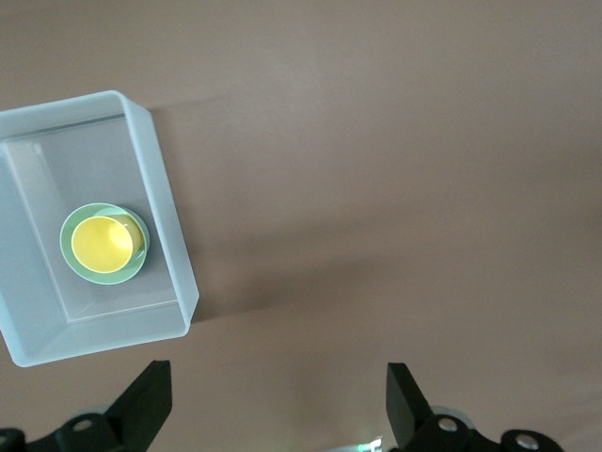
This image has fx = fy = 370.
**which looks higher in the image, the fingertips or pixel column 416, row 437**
The fingertips

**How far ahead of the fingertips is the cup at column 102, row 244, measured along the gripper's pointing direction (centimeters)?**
Approx. 33.7 cm

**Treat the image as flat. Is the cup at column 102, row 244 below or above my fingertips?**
Above

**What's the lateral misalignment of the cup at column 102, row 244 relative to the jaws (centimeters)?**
26.8 cm to the left

